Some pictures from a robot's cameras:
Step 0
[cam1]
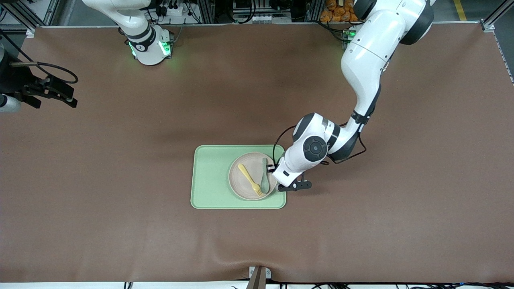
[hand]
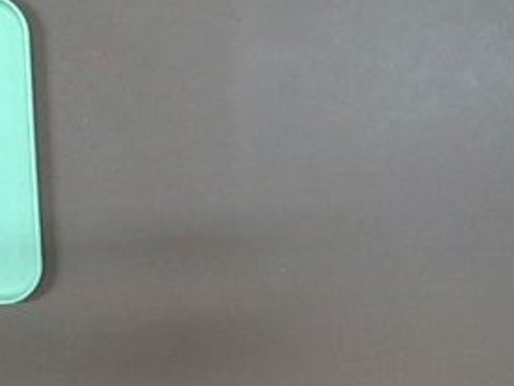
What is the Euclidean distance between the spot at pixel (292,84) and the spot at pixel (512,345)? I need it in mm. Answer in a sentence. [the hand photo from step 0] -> The spot at pixel (292,84) and the spot at pixel (512,345) are 300 mm apart.
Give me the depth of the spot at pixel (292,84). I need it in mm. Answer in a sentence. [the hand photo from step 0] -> The distance between the lens and the spot at pixel (292,84) is 614 mm.
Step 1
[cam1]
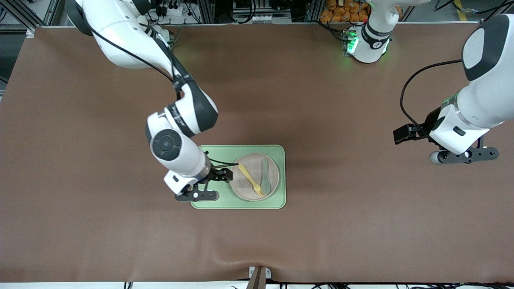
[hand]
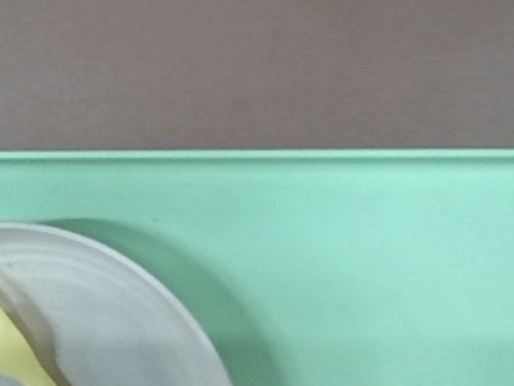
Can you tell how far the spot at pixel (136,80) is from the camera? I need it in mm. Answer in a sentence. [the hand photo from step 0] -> The spot at pixel (136,80) is at a depth of 624 mm.
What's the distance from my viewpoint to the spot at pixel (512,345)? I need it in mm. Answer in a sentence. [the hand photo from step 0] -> The spot at pixel (512,345) lies at roughly 620 mm from the camera.
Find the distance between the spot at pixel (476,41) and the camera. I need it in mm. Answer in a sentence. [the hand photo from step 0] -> The distance from the camera to the spot at pixel (476,41) is 599 mm.
